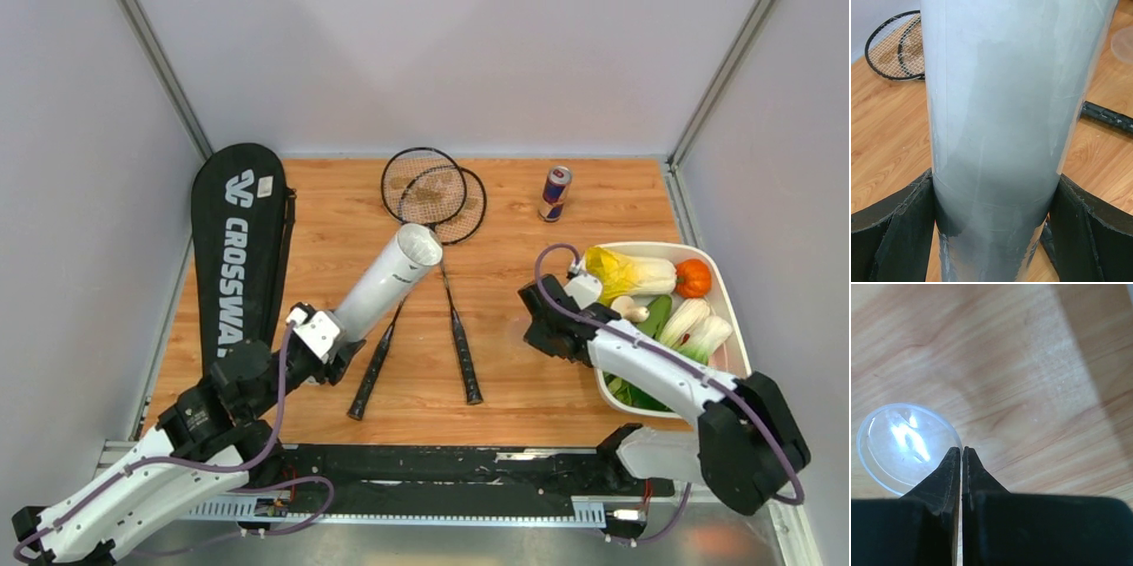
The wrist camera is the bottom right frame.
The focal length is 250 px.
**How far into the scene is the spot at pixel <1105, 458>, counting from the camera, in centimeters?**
Somewhere near 17.1 centimeters.

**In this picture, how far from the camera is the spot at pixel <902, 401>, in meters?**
That's 0.164 meters.

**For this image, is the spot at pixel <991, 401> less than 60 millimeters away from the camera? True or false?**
false

